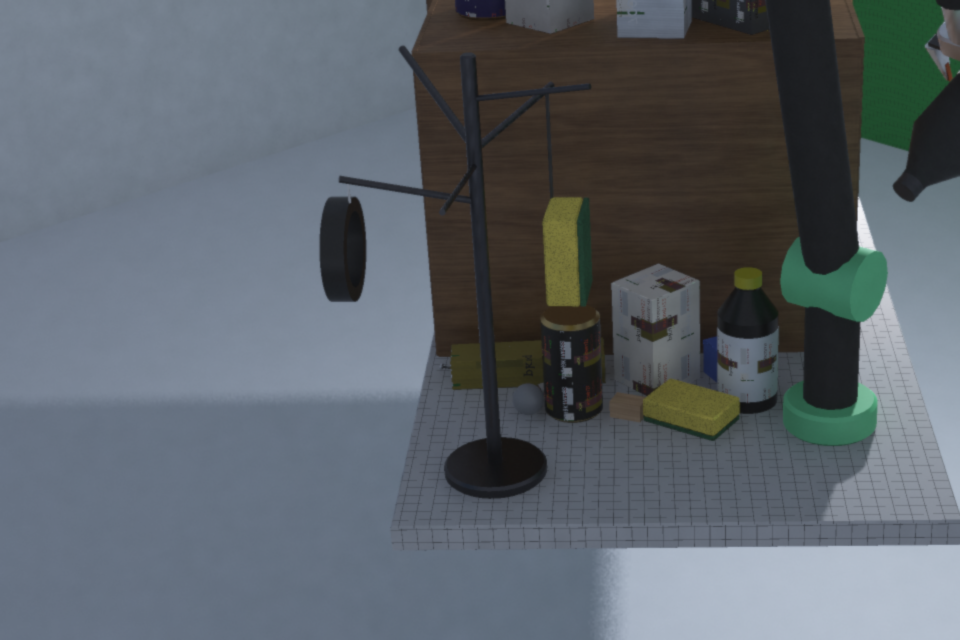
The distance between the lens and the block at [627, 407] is 1.92 m.
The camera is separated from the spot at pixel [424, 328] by 4.30 m.
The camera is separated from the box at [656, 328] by 1.93 m.
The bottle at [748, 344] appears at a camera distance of 1.88 m.
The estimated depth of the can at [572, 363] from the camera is 1.89 m.
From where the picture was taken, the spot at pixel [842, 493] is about 1.76 m away.
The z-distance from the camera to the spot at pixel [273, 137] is 5.48 m.
